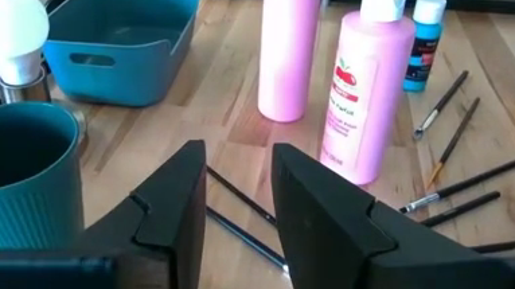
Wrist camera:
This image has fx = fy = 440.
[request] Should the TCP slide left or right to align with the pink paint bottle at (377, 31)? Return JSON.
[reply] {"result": "right"}
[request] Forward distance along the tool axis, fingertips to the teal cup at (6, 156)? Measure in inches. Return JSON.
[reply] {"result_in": 6.3}
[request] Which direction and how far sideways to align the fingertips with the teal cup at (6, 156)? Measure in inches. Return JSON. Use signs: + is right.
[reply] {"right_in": -5.6}
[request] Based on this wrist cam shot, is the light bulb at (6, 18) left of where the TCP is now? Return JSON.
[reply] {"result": true}
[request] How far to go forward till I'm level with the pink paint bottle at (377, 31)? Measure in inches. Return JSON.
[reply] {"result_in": 7.3}
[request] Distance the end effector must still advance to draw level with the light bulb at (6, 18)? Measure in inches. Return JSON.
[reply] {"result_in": 8.7}
